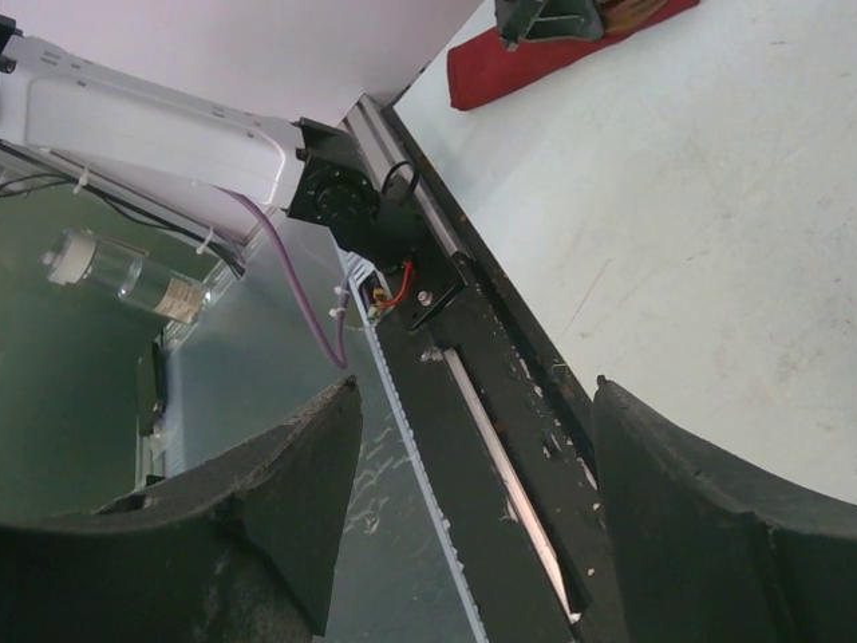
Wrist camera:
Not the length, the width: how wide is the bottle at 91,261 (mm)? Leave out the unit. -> 67
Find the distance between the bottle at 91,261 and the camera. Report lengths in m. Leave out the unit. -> 0.757
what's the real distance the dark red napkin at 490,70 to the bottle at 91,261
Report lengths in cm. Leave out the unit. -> 58.1
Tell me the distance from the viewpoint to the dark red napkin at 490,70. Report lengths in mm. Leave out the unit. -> 575
